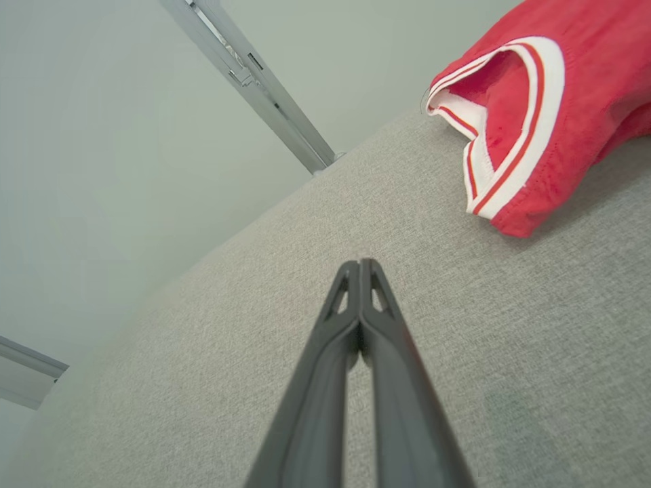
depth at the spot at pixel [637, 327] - 12.3cm.
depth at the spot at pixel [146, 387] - 33.3cm.
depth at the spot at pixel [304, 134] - 68.0cm.
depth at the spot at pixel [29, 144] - 63.4cm.
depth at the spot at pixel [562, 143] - 14.8cm.
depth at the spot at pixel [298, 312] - 25.1cm.
